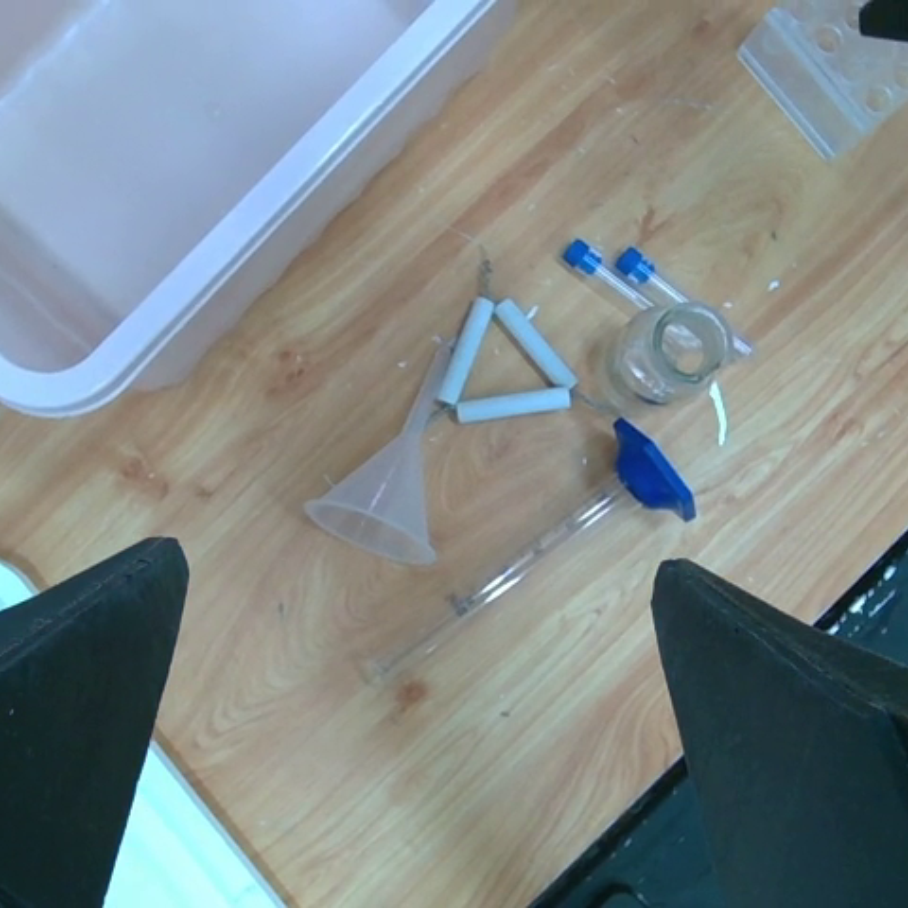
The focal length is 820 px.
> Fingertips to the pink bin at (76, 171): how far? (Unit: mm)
approx 345 millimeters
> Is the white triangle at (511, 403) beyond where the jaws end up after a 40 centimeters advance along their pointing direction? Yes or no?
No
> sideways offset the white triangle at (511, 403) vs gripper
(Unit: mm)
It comes to 42 millimeters to the right.
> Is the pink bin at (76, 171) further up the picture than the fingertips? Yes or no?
Yes.
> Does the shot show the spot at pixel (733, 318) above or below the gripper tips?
The spot at pixel (733, 318) appears above the gripper tips in the shot.
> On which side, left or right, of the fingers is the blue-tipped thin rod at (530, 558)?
From what I can see, right.
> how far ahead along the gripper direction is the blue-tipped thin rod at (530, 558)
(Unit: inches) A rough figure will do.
6 inches more.
